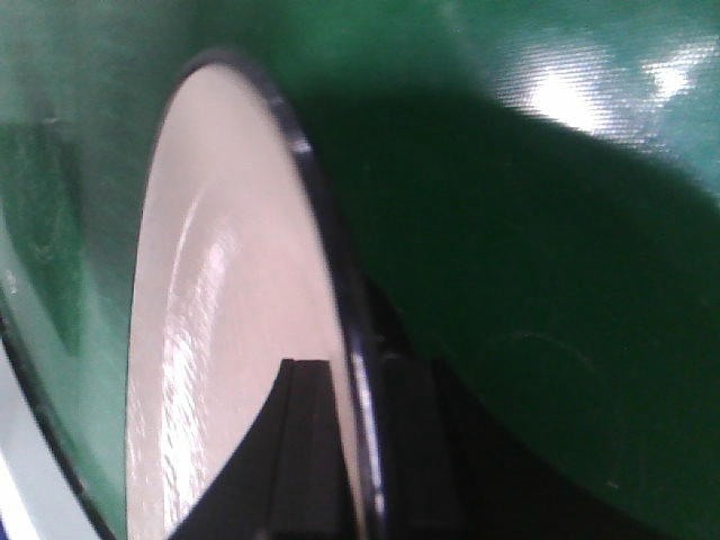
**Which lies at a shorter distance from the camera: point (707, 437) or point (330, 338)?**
Point (330, 338), it seems.

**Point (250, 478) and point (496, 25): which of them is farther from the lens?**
Point (496, 25) is deeper.

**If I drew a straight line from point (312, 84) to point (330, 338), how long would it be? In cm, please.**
12.1 cm or so.

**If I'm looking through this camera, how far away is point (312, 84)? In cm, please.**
19.4 cm from the camera.

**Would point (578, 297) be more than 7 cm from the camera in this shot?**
Yes.

